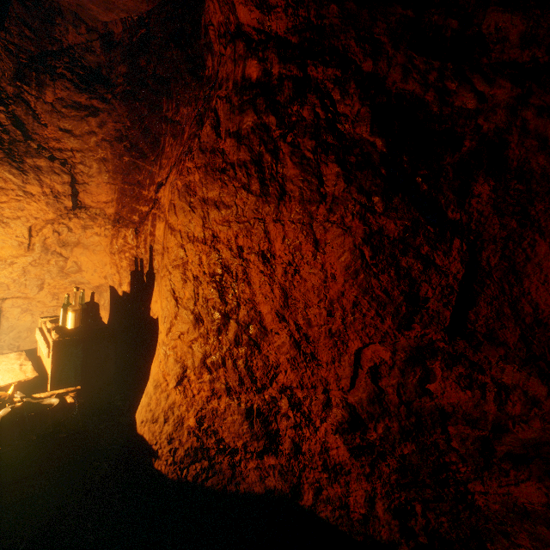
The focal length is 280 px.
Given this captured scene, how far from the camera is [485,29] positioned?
1156mm

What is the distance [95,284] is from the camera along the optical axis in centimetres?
404

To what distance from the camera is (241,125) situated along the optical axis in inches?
72.4

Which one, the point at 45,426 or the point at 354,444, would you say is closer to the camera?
the point at 354,444

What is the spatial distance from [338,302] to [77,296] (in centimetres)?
271

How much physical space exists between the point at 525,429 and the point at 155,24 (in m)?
4.47

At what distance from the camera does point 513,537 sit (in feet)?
4.90

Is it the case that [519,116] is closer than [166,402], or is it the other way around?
[519,116]

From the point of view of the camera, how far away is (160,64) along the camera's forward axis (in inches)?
116

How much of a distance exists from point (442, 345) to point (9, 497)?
10.8ft

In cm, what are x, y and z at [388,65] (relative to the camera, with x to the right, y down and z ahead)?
(55, -102, 134)

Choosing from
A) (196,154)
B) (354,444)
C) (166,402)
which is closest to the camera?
(354,444)

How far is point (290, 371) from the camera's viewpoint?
6.70 feet

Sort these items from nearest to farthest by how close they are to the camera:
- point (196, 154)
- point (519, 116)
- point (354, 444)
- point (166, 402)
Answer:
point (519, 116), point (354, 444), point (196, 154), point (166, 402)

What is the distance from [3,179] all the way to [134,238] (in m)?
1.47

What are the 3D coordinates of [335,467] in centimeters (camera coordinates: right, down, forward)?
(42, 135, 192)

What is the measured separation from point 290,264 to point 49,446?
2.42 metres

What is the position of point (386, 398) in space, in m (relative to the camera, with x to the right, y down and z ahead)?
(0.70, 0.77, 1.72)

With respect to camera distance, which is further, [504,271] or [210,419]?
[210,419]

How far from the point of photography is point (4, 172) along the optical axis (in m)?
3.08

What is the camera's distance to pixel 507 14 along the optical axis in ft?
3.63

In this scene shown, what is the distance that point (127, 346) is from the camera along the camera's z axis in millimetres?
3725

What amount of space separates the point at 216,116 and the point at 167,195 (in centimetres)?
108
